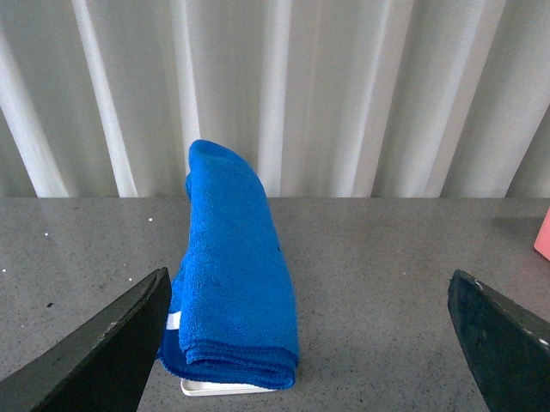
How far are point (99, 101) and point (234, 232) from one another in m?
0.39

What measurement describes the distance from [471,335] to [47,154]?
726 millimetres

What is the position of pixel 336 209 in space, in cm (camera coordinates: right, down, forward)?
(12.5, -0.5, 69.8)

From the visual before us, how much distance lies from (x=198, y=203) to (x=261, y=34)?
32.9cm

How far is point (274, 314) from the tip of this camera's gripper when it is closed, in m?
0.21

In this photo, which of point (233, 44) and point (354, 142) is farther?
point (354, 142)

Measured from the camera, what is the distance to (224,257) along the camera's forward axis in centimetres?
33.3

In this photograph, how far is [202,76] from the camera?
565 millimetres

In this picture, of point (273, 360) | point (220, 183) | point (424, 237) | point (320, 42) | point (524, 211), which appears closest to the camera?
point (273, 360)

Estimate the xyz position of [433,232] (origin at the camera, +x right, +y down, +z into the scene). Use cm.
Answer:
(29.7, 3.9, 63.8)

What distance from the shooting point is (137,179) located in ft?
2.19

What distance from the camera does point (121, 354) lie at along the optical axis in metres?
0.07

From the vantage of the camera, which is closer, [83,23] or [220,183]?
[220,183]

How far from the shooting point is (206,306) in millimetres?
277

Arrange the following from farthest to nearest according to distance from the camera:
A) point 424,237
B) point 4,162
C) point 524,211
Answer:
point 524,211
point 4,162
point 424,237

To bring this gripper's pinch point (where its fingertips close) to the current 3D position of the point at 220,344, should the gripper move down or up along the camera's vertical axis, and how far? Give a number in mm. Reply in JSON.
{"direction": "down", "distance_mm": 79}

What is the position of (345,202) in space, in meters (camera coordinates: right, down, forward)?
(0.149, -0.018, 0.720)

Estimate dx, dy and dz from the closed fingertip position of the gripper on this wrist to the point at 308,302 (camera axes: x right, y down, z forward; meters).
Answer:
(0.038, 0.104, 0.370)

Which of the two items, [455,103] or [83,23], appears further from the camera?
[455,103]

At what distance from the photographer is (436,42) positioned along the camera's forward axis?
0.58 metres

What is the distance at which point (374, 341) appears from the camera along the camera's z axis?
0.42 meters

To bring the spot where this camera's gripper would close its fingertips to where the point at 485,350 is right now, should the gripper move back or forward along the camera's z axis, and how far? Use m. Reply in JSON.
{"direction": "back", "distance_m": 0.018}

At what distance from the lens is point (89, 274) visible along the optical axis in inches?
19.75

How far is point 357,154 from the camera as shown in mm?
667

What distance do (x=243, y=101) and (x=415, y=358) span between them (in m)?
0.50

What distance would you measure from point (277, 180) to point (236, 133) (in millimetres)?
123

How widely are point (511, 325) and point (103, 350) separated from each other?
0.09 metres
